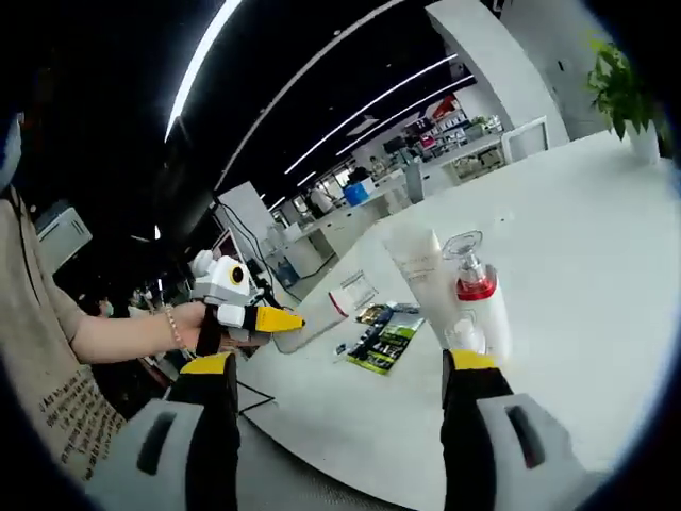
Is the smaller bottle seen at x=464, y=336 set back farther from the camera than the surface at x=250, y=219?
nope

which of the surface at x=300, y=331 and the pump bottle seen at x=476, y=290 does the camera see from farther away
surface at x=300, y=331

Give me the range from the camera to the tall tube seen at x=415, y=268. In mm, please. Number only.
211

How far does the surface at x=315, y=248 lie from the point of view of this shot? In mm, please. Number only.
4192

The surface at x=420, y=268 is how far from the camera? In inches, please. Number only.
8.1

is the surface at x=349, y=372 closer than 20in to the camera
yep

